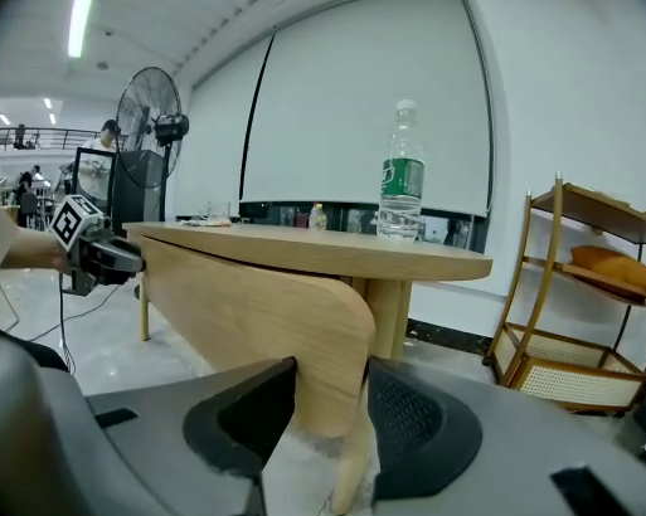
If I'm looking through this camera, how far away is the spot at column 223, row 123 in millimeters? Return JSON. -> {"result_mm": 1680}
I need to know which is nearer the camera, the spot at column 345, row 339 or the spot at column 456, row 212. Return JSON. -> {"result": "spot at column 345, row 339"}
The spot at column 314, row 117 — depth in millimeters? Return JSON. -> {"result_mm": 1162}
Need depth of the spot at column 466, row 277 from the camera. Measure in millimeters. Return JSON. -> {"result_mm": 107}
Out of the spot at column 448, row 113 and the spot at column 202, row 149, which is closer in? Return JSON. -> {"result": "spot at column 448, row 113"}
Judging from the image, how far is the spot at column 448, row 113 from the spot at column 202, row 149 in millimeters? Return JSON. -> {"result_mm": 2436}
